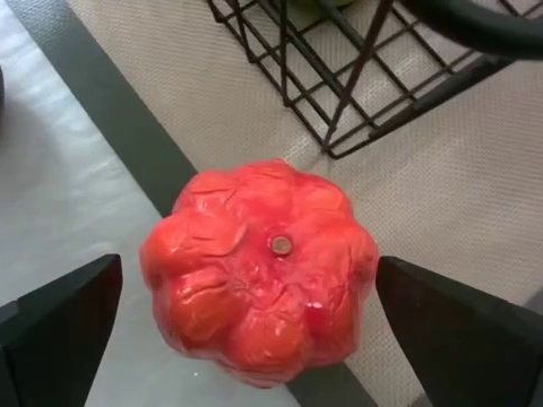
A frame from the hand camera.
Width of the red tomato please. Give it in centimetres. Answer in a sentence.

That'd be about 6.4 centimetres.

